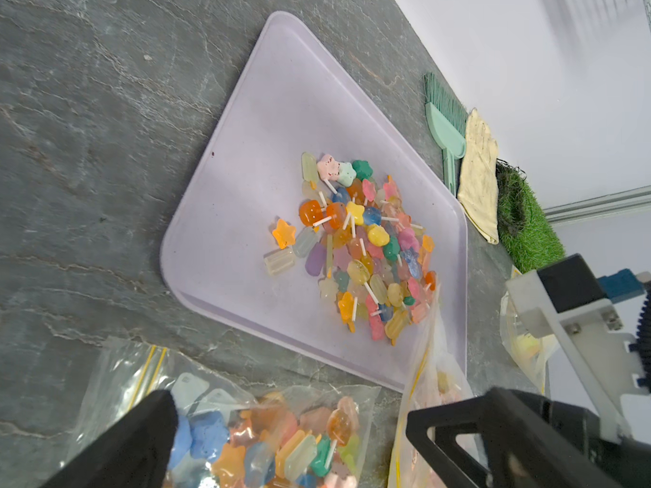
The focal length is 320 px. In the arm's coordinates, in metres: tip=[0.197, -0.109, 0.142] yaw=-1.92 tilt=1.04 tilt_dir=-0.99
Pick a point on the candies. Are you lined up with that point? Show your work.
Candies: pixel (359, 246)
Going straight down, the gripper lands at: (172, 375)
Offset right in the image ≈ 0.150 m
Offset up in the image ≈ 0.089 m
Image right, in the arm's axes = (cos(yaw), sin(yaw)) = (cos(-1.92), sin(-1.92)) = (-0.342, -0.940)
Image up, in the arm's axes = (-sin(yaw), cos(yaw)) = (0.940, -0.342)
Move = offset right · image right + offset up · image up = 0.150 · (-0.342, -0.940) + 0.089 · (0.940, -0.342) = (0.032, -0.171) m
New position = tip + move = (0.197, -0.109) + (0.032, -0.171) = (0.229, -0.280) m
Distance to move = √(0.032² + (-0.171)²) = 0.174 m
Lined up (within 0.02 m)? 0.174 ≥ 0.02, so no
